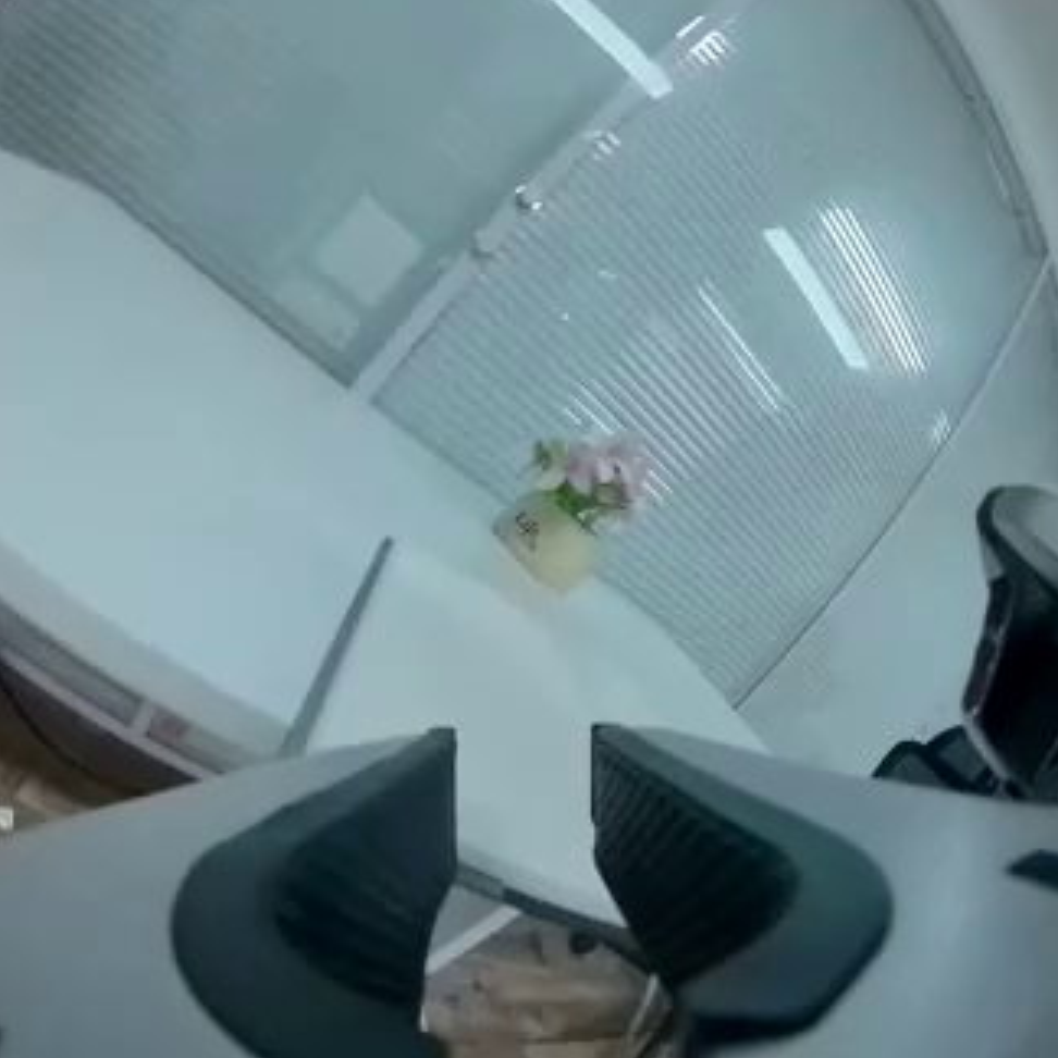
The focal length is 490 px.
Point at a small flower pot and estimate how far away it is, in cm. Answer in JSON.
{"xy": [540, 533], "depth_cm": 55.1}
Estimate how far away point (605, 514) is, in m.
0.54
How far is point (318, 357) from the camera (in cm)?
67.0
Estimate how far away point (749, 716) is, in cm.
111.2
